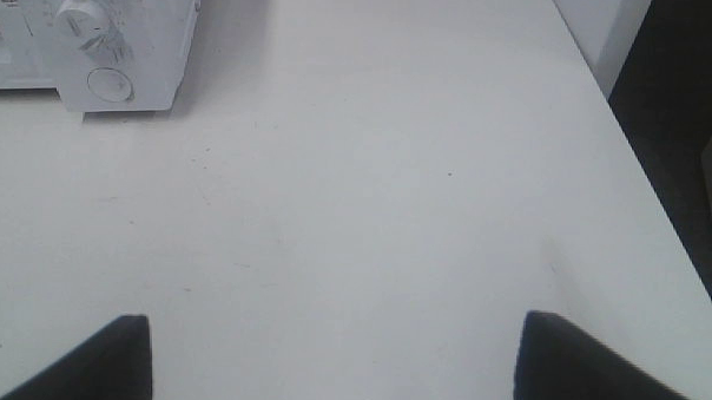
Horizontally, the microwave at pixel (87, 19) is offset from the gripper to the left.
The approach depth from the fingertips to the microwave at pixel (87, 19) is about 0.358 m.
